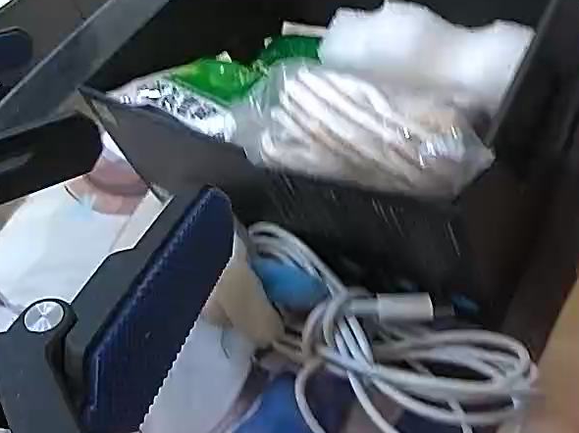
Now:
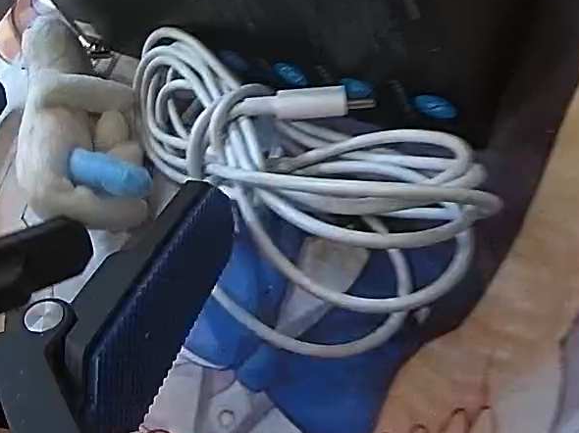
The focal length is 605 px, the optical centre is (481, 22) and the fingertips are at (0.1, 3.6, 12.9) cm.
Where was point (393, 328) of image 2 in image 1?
out of view
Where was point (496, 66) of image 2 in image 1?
[510, 273]
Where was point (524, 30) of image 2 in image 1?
[534, 240]
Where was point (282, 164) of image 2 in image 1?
[378, 349]
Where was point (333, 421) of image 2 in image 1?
out of view
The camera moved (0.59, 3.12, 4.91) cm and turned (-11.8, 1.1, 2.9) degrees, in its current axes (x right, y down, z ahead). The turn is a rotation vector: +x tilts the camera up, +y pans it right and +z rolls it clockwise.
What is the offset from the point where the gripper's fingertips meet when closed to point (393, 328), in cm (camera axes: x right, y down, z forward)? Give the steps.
Match in image 1: out of view, so can't triangulate
Depth by eye ≈ 12.4 cm
Right of the camera ≈ -2.0 cm
Down from the camera ≈ 7.0 cm
From the fingertips = (right, down, depth) - fingertips = (-2.0, 7.0, 12.4) - (0.1, 3.6, 12.9) = (-2.1, 3.4, -0.5) cm
Would closing now pinch that exact spot? no
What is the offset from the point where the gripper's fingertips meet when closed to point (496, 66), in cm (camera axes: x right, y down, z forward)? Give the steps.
Match in image 1: (510, 273)
Lens distortion: too large to triangulate
Depth by eye ≈ 15.1 cm
Right of the camera = (x - centre x) * depth / focal length = (496 - 481) * 15.1 / 605 = 0.4 cm
Down from the camera = (y - centre y) * depth / focal length = (66 - 22) * 15.1 / 605 = 1.1 cm
From the fingertips = (right, down, depth) - fingertips = (0.4, 1.1, 15.1) - (0.1, 3.6, 12.9) = (0.3, -2.5, 2.2) cm
Would closing now pinch that exact spot? no
